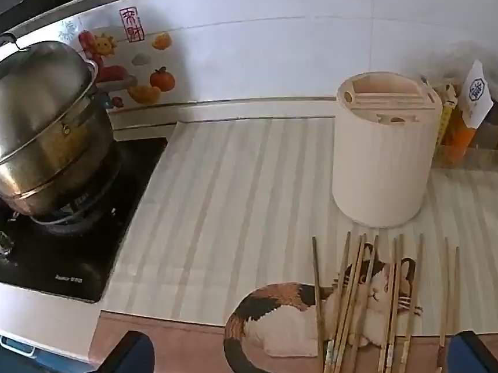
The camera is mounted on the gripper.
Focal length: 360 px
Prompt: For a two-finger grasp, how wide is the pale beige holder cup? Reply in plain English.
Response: The pale beige holder cup: about 0.138 m.

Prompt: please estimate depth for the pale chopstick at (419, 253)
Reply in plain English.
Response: It's 0.533 m away.

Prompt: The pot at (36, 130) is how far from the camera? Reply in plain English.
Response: I'd say 0.411 m.

